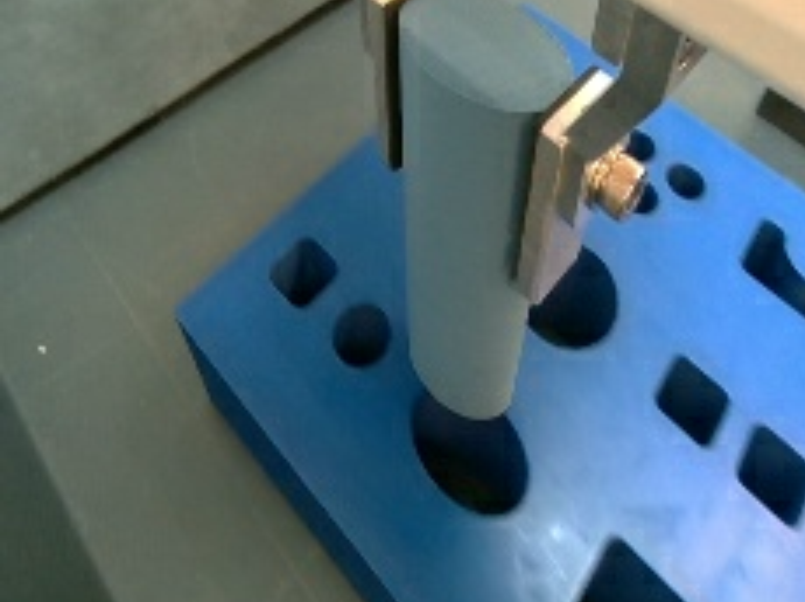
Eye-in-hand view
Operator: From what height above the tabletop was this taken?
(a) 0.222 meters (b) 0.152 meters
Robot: (a)
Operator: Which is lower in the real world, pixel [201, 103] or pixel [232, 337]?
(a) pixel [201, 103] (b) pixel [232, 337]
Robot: (a)
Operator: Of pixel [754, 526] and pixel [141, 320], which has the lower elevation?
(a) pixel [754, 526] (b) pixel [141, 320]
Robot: (b)
